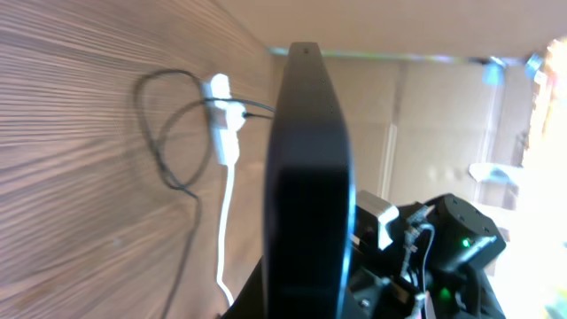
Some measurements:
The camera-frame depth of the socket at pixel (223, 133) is 60.9 centimeters.
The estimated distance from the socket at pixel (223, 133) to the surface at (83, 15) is 33.9 centimeters.
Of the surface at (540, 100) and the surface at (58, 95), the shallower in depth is the surface at (58, 95).
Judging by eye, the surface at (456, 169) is 94.3 centimeters from the camera.
